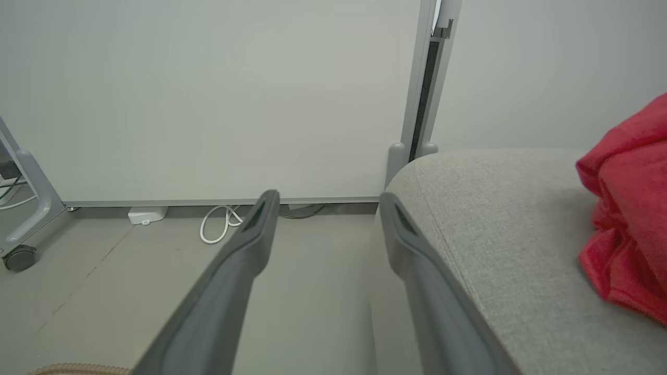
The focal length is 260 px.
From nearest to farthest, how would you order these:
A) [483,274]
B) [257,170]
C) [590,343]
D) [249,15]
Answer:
[590,343], [483,274], [249,15], [257,170]

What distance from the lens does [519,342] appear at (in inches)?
5.63

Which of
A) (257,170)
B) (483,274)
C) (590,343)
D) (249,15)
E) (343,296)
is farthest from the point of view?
(257,170)

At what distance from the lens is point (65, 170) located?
25.45 inches

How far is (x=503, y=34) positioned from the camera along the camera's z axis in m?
0.492

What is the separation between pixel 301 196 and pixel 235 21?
16.70 inches

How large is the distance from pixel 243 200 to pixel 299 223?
17.0 cm

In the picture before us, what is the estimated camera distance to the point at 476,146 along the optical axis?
634mm

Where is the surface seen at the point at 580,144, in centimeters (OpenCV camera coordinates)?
(64.2, -10.7, 62.7)

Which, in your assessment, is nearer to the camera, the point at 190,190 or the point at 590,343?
the point at 590,343

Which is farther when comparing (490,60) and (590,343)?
(490,60)

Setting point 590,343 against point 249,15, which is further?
point 249,15

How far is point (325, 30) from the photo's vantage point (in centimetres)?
49.1

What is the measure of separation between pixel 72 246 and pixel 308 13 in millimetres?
843

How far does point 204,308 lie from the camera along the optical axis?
6.0cm

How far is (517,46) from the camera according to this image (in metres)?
0.504

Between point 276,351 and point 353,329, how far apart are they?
147mm

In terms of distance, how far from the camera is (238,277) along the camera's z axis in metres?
0.071

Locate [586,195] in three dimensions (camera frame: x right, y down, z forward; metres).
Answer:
(0.237, 0.009, 0.226)

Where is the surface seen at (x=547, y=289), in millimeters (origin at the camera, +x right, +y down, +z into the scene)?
(141, 68, 159)

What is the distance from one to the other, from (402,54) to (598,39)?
414 millimetres

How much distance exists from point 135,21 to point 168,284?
550 millimetres

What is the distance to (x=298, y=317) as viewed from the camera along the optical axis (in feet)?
1.668
